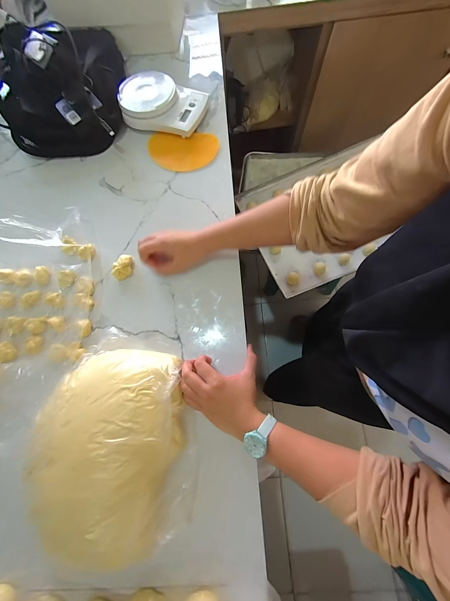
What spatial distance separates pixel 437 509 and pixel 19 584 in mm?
526

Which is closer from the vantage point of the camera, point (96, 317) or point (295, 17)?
point (96, 317)

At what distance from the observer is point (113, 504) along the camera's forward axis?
294mm

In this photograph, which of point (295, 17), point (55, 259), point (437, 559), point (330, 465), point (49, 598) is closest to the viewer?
point (437, 559)

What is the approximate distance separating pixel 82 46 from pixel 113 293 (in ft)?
1.89

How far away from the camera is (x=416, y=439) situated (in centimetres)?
21.1

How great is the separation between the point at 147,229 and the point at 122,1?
519mm

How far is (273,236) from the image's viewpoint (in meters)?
0.38

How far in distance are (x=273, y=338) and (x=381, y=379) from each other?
0.98 meters

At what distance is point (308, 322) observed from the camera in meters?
1.19

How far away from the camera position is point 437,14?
2.242 ft

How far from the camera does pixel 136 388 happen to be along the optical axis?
33.1 centimetres

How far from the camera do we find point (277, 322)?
3.988ft

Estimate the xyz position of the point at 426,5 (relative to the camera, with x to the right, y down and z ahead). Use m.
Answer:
(0.565, -0.828, 0.658)

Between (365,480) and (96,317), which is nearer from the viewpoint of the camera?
(365,480)

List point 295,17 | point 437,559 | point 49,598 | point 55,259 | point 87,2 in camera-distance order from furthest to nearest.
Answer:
1. point 295,17
2. point 87,2
3. point 55,259
4. point 49,598
5. point 437,559

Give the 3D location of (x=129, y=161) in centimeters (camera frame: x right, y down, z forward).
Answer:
(-21.2, -30.7, 51.8)

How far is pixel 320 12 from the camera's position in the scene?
65.4 cm

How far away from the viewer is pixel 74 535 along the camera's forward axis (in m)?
0.29

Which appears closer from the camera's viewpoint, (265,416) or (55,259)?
(265,416)

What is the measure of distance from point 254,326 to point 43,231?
0.94 metres

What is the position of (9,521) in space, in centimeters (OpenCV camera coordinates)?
(-33.3, 34.1, 36.3)

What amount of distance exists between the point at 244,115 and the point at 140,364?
3.662ft
